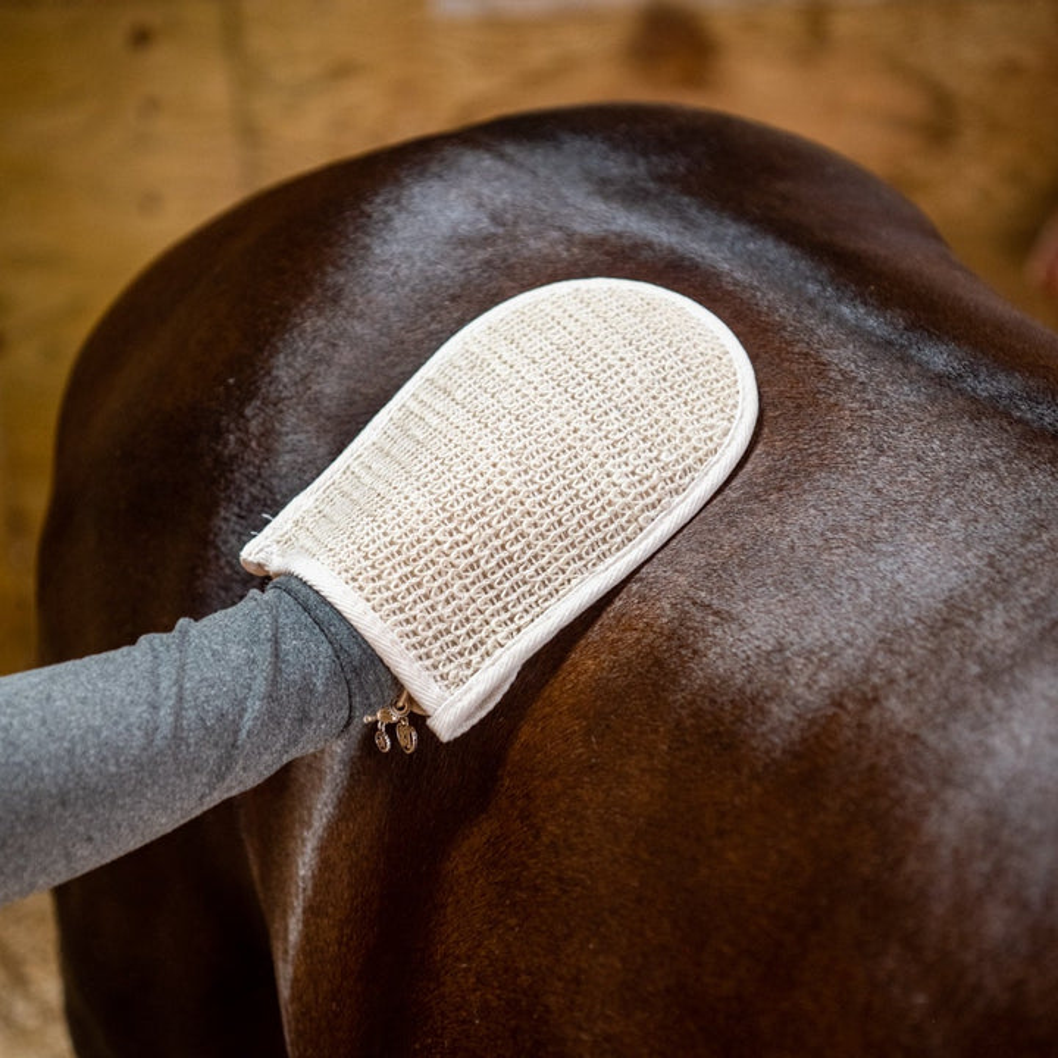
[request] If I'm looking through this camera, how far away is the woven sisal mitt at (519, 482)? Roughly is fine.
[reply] 78 cm
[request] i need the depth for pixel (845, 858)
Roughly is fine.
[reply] 70 cm
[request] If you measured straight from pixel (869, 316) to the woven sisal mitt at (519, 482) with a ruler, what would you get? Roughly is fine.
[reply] 20 cm
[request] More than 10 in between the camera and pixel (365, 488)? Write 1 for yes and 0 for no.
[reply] 1
